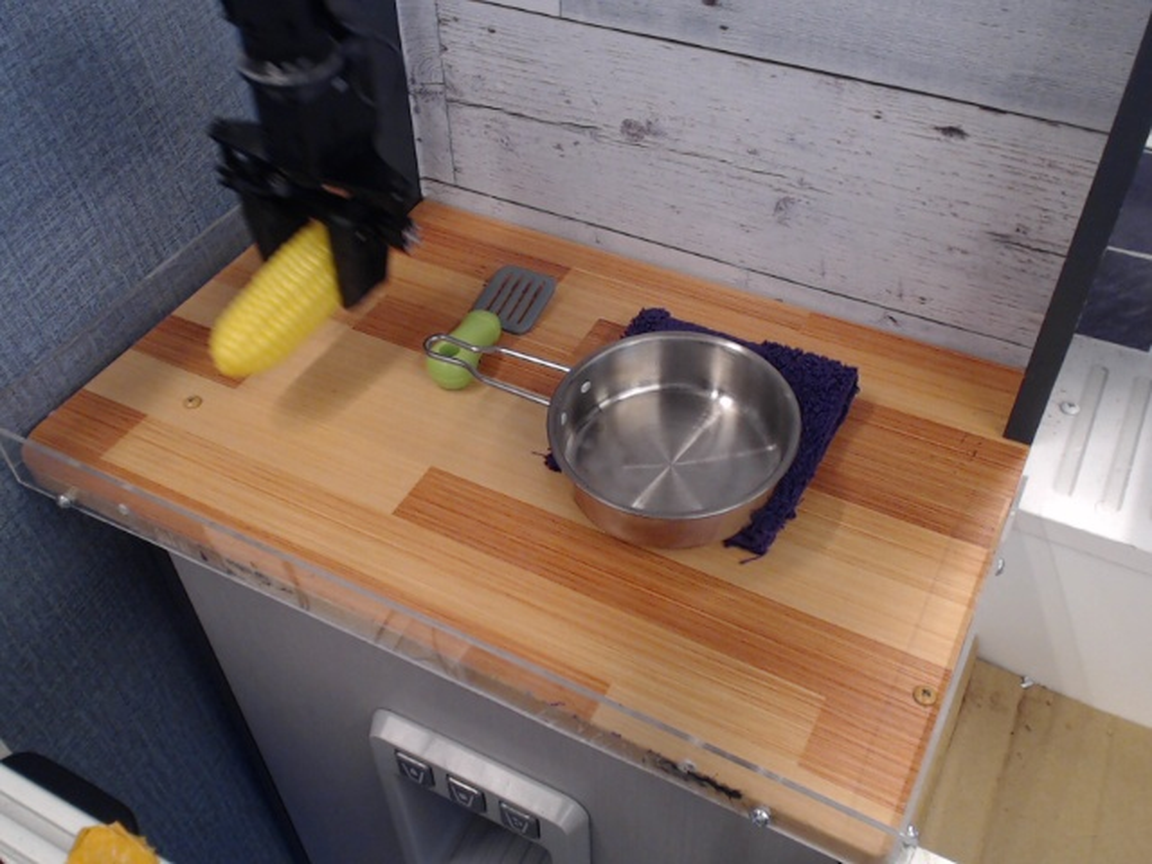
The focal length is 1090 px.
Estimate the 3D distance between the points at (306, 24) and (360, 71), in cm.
4.4
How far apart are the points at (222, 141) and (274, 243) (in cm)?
4.9
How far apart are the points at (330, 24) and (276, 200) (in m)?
0.092
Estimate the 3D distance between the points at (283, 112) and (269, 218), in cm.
6.3
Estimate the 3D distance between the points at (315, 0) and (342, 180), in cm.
7.0
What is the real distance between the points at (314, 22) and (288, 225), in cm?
11.1
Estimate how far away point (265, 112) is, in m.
0.442
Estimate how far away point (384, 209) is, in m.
0.471
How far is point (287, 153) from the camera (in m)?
0.451
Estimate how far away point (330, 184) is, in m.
0.452
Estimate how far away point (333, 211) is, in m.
0.470
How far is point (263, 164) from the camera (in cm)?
47.8
